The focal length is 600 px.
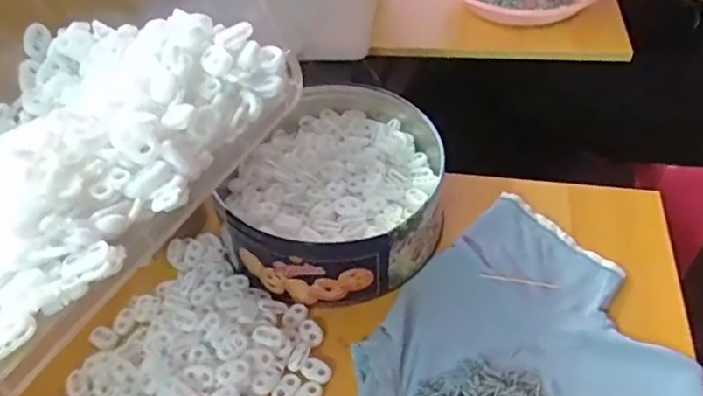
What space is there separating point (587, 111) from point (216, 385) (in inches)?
33.13

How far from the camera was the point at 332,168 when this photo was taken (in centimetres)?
51.1

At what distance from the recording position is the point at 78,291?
0.226 m

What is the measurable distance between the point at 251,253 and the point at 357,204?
9.7 cm

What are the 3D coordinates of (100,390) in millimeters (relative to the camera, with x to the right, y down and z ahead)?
(-172, 132, 408)

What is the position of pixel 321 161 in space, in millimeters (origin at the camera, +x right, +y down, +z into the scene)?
(-26, -31, 513)

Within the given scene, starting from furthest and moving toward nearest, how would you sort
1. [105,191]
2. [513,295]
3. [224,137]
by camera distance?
[513,295] → [224,137] → [105,191]

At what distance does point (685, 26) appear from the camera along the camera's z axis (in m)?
0.813

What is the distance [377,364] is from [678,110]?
0.777 meters

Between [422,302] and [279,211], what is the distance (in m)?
0.138

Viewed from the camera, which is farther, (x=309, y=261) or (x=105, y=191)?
(x=309, y=261)

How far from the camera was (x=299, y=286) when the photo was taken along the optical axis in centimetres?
44.3

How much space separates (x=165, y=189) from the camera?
26.2 centimetres

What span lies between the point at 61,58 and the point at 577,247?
39.2 centimetres

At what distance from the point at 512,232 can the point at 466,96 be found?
0.527 meters

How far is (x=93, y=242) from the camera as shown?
23.7 centimetres

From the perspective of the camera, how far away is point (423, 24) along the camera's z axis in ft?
3.124

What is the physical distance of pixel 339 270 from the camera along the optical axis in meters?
0.428

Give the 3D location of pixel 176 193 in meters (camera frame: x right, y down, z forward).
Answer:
(-0.076, -0.002, 0.259)

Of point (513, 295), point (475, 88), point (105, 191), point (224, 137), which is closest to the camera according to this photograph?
point (105, 191)

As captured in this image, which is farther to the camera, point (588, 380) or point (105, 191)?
point (588, 380)

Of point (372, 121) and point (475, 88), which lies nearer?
point (372, 121)

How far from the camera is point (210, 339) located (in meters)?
0.424
